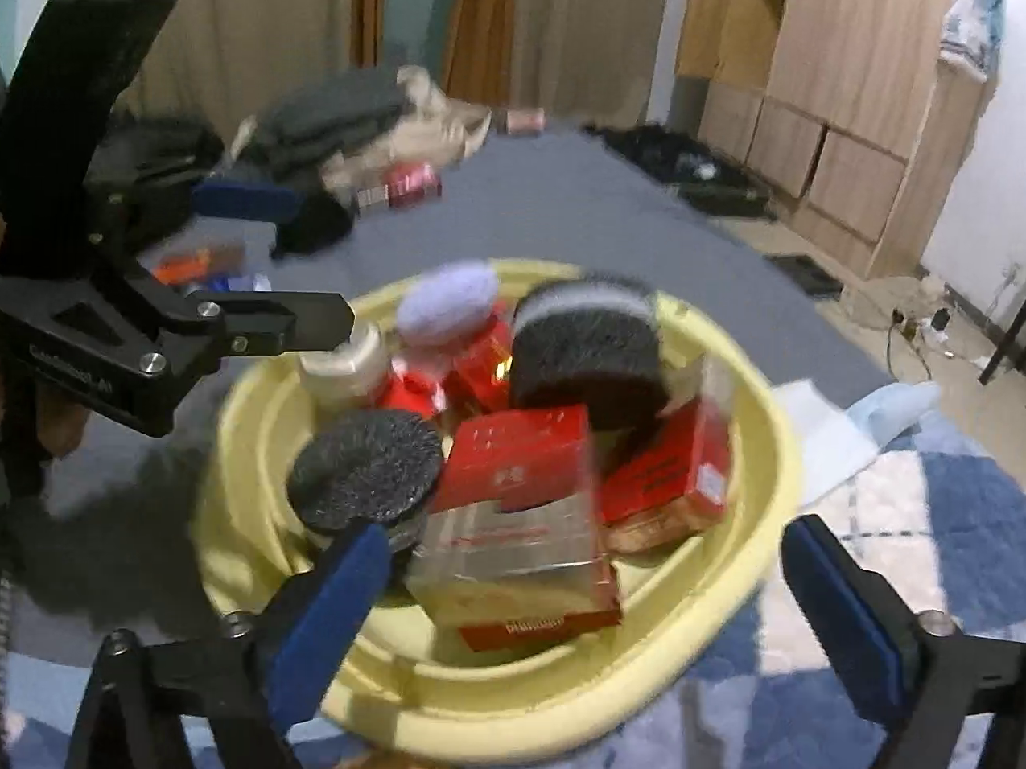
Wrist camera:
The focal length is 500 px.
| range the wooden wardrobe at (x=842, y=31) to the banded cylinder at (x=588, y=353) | 183.2 cm. |
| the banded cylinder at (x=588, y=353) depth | 18.7 cm. |
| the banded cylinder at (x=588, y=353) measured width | 6.2 cm. |
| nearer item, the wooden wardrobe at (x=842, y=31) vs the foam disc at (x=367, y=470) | The foam disc. |
